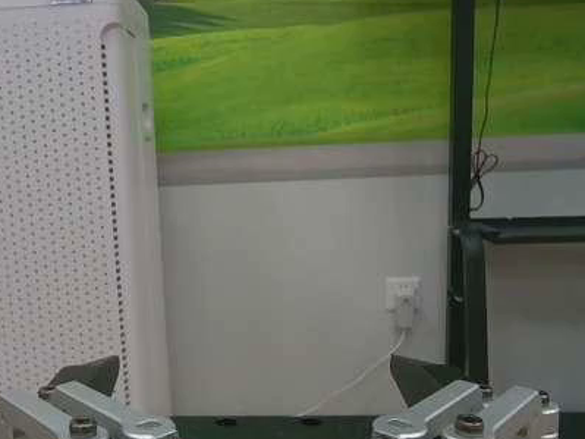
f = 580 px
1. At what distance from the camera does the spot at pixel x=65, y=134 appear?
a: 1.553m
b: 0.519m
c: 0.300m
d: 0.898m
d
2. Estimate how far the spot at pixel x=13, y=341 lies from the spot at pixel x=472, y=319 in the physical scene.
a: 0.901m
b: 3.586m
c: 1.798m
a
3. In this picture, how far from the camera is the spot at pixel x=225, y=382?
a: 0.434m
b: 1.529m
c: 0.814m
b
4. How big is the depth gap between the spot at pixel x=371, y=311 and the spot at pixel x=41, y=118?
a: 0.620m
b: 1.174m
c: 0.327m
a
5. depth of the spot at pixel x=41, y=34
a: 0.875m
b: 1.813m
a
6. Which is farther away in this picture, the spot at pixel x=13, y=341 or the spot at pixel x=472, y=319?
a: the spot at pixel x=472, y=319
b: the spot at pixel x=13, y=341
a
7. What is the direct line distance between the spot at pixel x=371, y=311 and the spot at pixel x=65, y=134?
a: 6.086m
b: 3.236m
c: 0.915m
d: 1.721m
c
